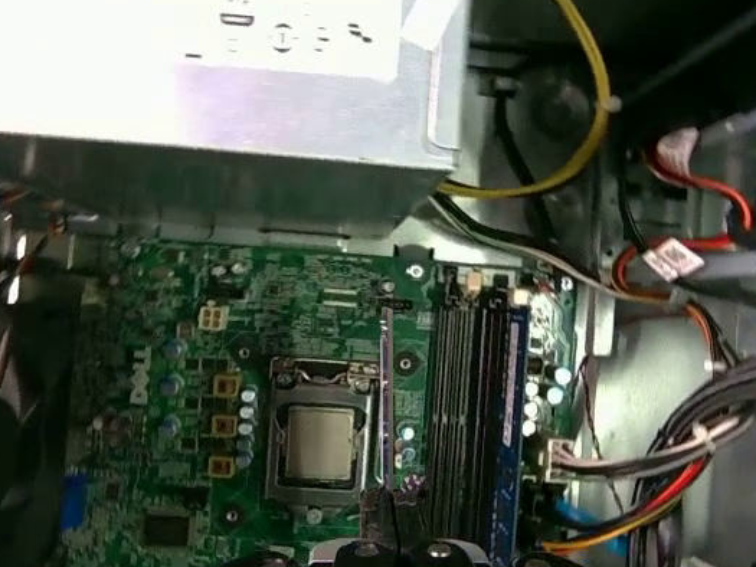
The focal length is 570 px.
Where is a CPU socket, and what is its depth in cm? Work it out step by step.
Pixel: (321, 402)
Opposite edges: (318, 506), (325, 361)
Apparent size = √((325 − 318)² + (506 − 361)²) = 145 px
True size ≈ 6.6 cm
Depth = focal length × true size ÷ apparent size = 570 × 6.6 ÷ 145 = 25.9 cm
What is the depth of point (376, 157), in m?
0.127
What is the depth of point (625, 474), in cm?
22.6
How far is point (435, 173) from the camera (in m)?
0.132
